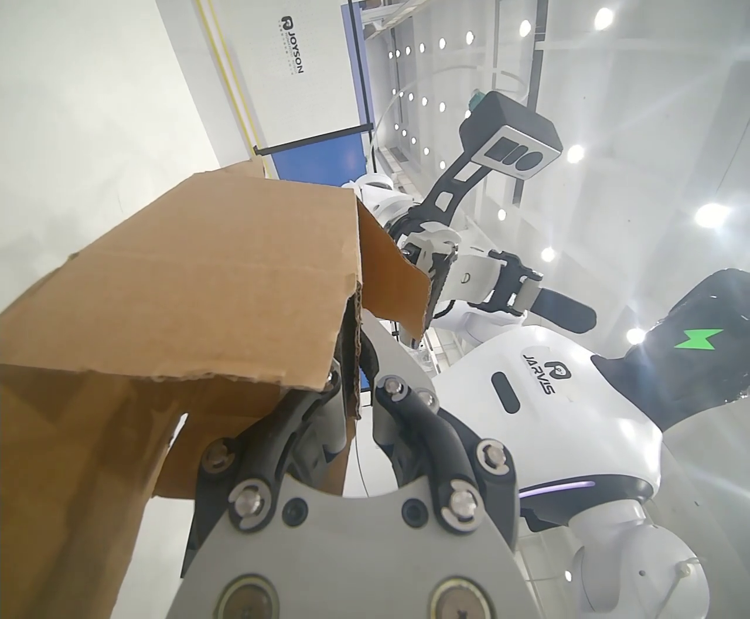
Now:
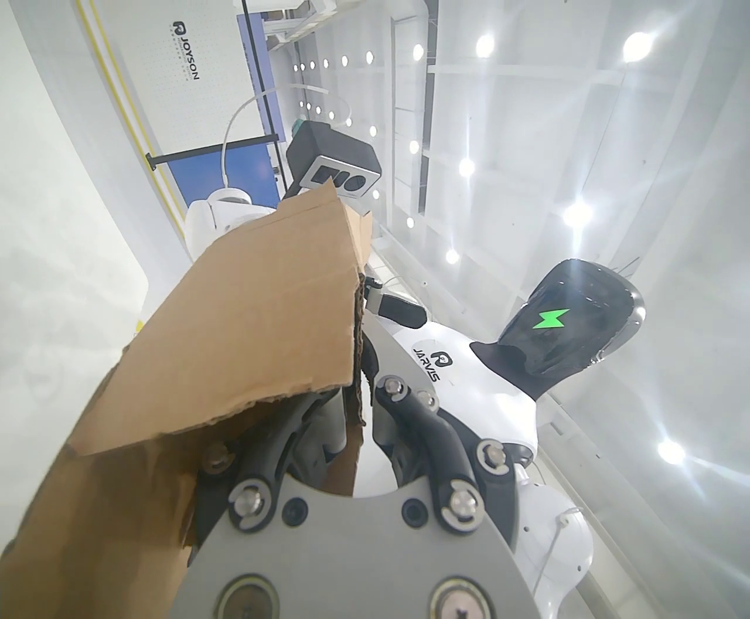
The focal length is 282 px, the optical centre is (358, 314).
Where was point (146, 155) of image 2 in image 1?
[254, 147]
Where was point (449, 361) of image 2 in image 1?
[566, 373]
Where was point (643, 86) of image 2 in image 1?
out of view
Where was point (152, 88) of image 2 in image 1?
[260, 84]
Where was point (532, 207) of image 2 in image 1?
[656, 201]
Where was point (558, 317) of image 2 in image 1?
[707, 338]
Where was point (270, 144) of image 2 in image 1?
[365, 133]
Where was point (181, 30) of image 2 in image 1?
[289, 25]
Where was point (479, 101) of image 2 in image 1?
[596, 79]
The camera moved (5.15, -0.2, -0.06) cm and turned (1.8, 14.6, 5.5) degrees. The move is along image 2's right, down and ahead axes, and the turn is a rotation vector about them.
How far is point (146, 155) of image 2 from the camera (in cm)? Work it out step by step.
In image 1: (254, 147)
Lens distortion: too large to triangulate
Depth by eye ≈ 233.7 cm
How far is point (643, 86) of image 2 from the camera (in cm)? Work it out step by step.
In image 1: out of view, so can't triangulate
Depth by eye ≈ 261.9 cm
